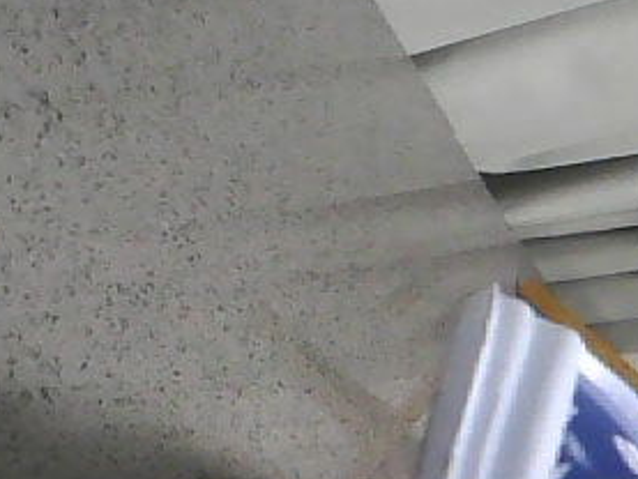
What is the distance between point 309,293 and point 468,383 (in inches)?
18.21

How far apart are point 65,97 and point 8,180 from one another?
4.6cm

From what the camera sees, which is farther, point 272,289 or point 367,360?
point 367,360

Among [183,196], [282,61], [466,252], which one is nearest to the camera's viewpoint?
[183,196]

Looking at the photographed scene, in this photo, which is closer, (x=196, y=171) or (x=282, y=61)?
(x=196, y=171)

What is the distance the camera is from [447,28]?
74.6 cm

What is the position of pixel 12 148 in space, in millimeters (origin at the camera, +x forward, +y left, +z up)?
(367, 93, 28)

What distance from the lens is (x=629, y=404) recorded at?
14.8cm

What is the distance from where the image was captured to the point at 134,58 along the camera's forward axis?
1.452ft

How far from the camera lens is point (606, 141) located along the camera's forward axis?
34.45 inches

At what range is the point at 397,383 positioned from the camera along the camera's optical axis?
66.2 centimetres

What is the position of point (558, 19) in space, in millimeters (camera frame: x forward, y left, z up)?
(772, -164, 151)

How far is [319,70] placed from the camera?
2.016 feet

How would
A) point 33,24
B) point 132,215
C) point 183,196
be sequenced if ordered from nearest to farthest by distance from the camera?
point 33,24 → point 132,215 → point 183,196

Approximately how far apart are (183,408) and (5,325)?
0.337 ft

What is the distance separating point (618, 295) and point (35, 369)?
903 mm

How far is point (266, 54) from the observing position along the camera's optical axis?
55.4cm

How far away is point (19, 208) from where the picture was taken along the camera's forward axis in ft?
1.202

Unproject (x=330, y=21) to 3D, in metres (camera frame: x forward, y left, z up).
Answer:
(0.638, -0.007, 0.120)

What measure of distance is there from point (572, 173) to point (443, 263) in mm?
250

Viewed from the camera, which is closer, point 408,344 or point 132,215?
point 132,215

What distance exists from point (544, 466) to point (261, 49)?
0.468 m

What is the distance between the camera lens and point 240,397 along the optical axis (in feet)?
1.577
